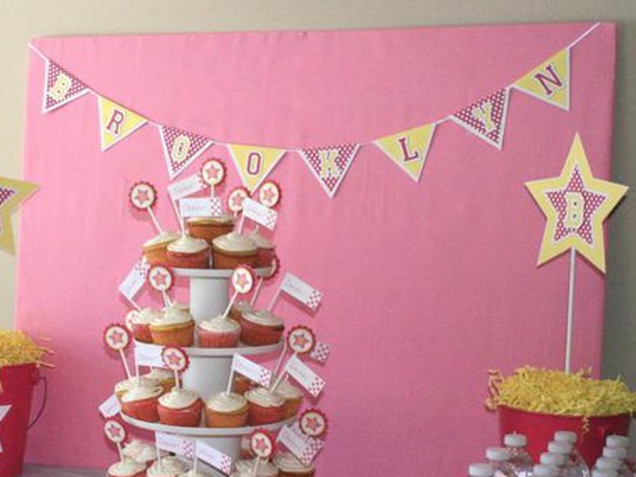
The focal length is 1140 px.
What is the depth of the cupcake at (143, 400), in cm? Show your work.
Edges: (119, 397), (160, 396)
Actual size ≈ 8.2 cm
Size in the image = √((160 - 119)² + (397 - 396)²) = 41 px
Distance = focal length · actual size / size in the image = 1140 · 8.2 / 41 = 228.0 cm
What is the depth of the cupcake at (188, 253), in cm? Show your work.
Edges: (166, 251), (210, 251)
Actual size ≈ 8.7 cm
Size in the image = 210 - 166 = 44 px
Distance = focal length · actual size / size in the image = 1140 · 8.7 / 44 = 225.4 cm
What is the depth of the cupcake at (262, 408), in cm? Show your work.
Edges: (247, 406), (284, 406)
Actual size ≈ 7.2 cm
Size in the image = 284 - 247 = 37 px
Distance = focal length · actual size / size in the image = 1140 · 7.2 / 37 = 221.8 cm
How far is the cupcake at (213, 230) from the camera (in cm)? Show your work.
Edges: (186, 229), (234, 224)
Actual size ≈ 9.7 cm
Size in the image = √((234 - 186)² + (229 - 224)²) = 48 px
Distance = focal length · actual size / size in the image = 1140 · 9.7 / 48 = 230.4 cm
